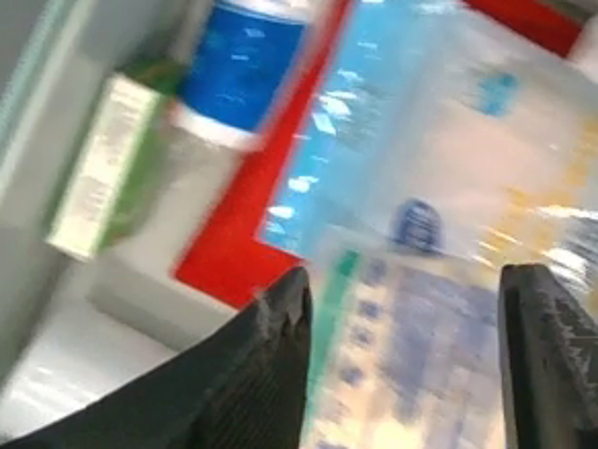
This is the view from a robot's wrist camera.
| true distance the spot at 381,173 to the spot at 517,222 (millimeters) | 44 |
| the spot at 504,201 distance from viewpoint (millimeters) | 249 |
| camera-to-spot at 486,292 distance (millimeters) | 255 |
